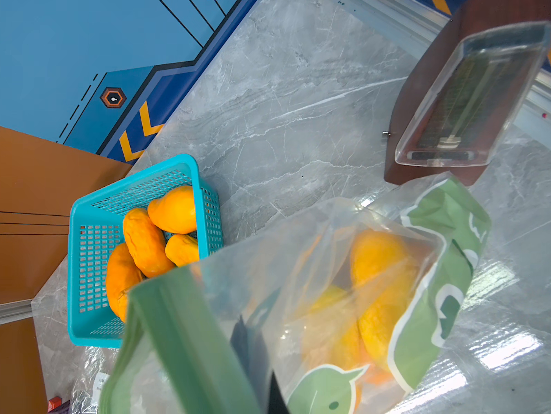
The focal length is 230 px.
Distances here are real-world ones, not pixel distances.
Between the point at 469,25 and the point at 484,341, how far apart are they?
29.9cm

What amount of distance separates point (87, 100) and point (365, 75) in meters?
0.49

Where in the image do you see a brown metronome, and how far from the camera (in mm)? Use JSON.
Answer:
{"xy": [460, 108], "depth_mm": 194}

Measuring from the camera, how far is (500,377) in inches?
11.16

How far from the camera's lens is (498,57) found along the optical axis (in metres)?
0.15

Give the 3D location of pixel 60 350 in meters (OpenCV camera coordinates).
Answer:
(-0.595, 0.370, 0.575)

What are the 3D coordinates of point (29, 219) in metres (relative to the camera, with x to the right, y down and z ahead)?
(-0.588, 0.030, 0.484)

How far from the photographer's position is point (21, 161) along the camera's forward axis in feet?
1.28

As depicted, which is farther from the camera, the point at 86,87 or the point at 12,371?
the point at 12,371

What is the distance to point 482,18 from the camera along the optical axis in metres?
0.14

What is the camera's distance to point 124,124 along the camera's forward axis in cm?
47.6

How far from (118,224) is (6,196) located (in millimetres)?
217

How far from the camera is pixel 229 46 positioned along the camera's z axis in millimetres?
466

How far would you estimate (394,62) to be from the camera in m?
0.35

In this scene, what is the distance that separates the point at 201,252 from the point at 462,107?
0.30 metres

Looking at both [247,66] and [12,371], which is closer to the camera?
[247,66]

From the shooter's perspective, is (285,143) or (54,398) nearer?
(285,143)

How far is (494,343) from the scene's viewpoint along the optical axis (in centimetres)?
28.8

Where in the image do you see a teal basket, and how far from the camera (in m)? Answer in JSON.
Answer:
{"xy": [78, 250], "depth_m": 0.436}
